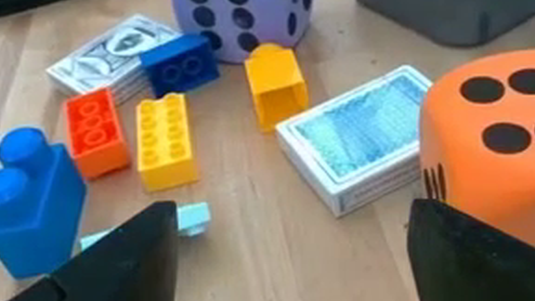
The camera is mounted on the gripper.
The real width of the blue brick @ <179, 64> is roughly 4.7 cm.
From the lens, the blue brick @ <179, 64> is about 41.5 cm away.
